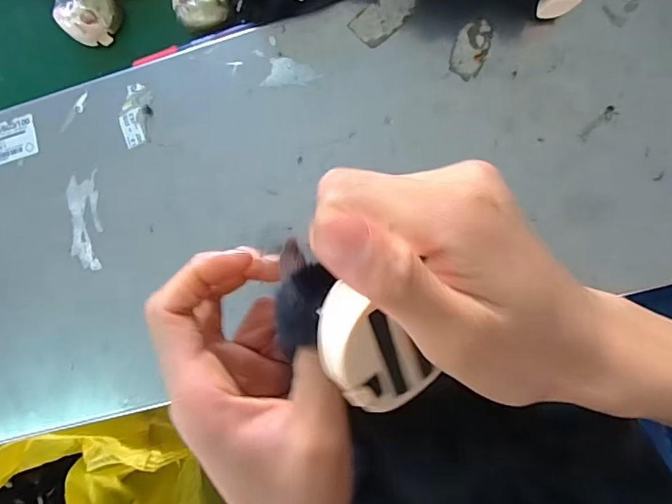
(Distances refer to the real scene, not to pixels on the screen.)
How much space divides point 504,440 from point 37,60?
1.606ft

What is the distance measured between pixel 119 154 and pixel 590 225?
0.323 meters

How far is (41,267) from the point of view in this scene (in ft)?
1.118

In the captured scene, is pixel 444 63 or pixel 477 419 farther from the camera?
pixel 477 419

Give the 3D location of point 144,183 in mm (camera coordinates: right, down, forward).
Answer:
(-139, -50, 324)

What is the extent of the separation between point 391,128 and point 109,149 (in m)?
0.205

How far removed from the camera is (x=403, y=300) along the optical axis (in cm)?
14.8

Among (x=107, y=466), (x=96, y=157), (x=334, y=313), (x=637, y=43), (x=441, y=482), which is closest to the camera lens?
(x=334, y=313)

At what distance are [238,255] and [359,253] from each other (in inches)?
3.30

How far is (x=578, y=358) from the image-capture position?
177 mm

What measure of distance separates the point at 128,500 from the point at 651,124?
1.954ft

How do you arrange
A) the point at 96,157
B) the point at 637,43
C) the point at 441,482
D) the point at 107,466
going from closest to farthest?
the point at 637,43, the point at 96,157, the point at 441,482, the point at 107,466

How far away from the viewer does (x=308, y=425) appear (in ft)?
0.634

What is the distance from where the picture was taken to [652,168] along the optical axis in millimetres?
294

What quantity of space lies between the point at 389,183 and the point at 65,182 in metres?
0.275

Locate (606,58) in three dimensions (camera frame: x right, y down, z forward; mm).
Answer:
(171, -124, 292)

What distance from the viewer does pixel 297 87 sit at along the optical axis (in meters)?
0.314

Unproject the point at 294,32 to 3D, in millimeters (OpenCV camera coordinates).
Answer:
(-30, -156, 313)

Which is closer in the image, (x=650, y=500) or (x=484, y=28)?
(x=484, y=28)

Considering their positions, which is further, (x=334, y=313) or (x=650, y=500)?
(x=650, y=500)

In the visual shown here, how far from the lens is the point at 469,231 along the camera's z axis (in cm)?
15.5

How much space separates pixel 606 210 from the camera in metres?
0.299

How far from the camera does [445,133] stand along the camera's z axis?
0.305 m
